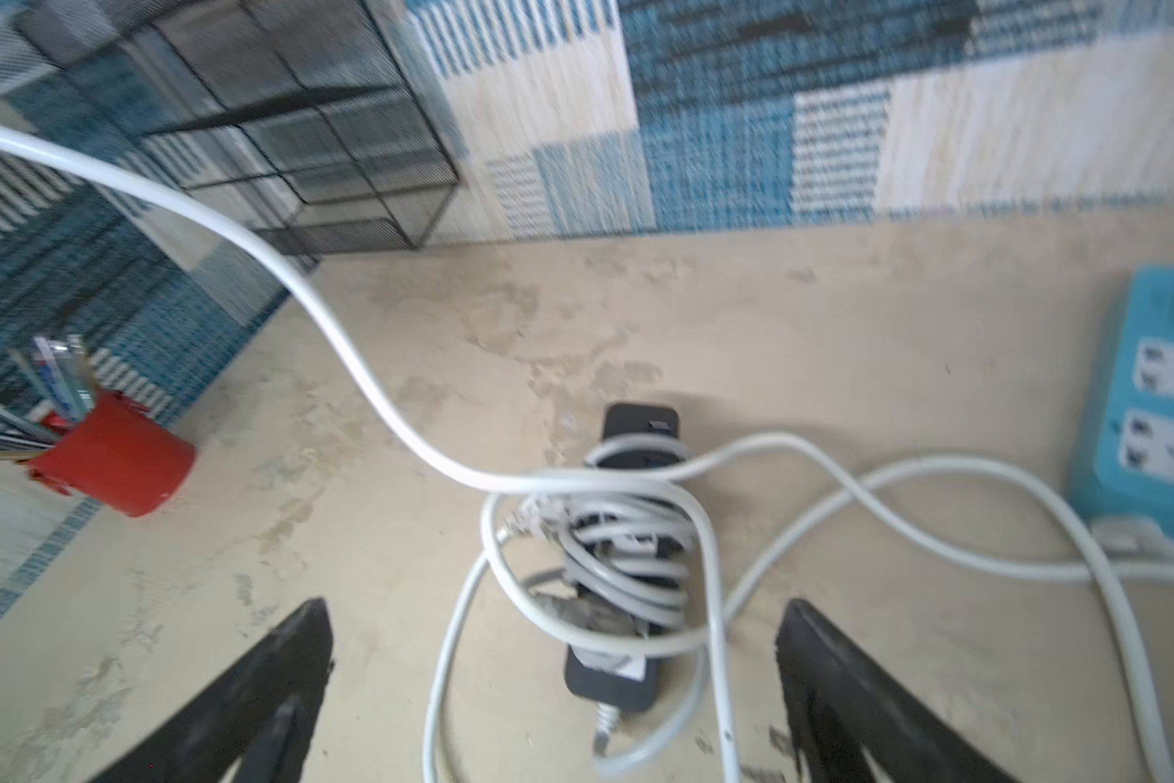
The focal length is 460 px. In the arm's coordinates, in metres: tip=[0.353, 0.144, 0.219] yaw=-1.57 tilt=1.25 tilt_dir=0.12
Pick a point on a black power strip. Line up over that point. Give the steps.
Black power strip: at (638, 418)
Spot straight below the gripper: (693, 762)
Gap right in the image ≈ 0.004 m
Gap up in the image ≈ 0.161 m
Image right, in the arm's axes = (cos(yaw), sin(yaw)) = (cos(-1.57), sin(-1.57)) = (0.001, -1.000)
Image up, in the arm's axes = (-sin(yaw), cos(yaw)) = (1.000, 0.001)
Move = gap right × image right + gap up × image up = 0.004 × (0.001, -1.000) + 0.161 × (1.000, 0.001) = (0.161, -0.004) m
New position = tip + move = (0.353, 0.144) + (0.161, -0.004) = (0.514, 0.140) m
Length of the move = √(0.161² + (-0.004)²) = 0.161 m
Lined up before moving (within 0.02 m)? 0.161 ≥ 0.02, so no
